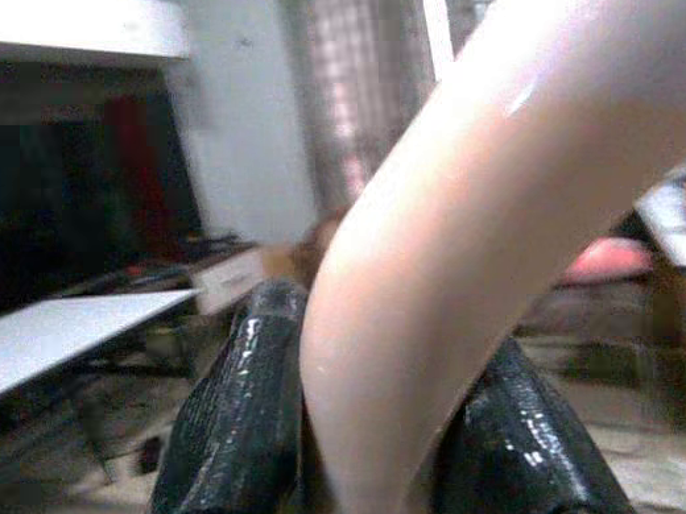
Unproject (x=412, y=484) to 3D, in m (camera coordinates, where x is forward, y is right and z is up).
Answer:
(0.065, 0.008, -0.028)

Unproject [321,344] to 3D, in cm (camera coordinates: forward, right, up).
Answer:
(6.1, -0.3, -1.0)

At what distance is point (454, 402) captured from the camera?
6.2 centimetres

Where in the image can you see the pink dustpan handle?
(487, 194)

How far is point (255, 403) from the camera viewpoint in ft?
0.19

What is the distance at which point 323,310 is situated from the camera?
2.43 inches

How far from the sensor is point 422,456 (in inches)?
2.49

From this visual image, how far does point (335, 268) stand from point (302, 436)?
0.02 m

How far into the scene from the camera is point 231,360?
0.215 feet

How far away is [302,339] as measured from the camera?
0.215 feet

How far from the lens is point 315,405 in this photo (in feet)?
0.20

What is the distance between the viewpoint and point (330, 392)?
0.200 feet
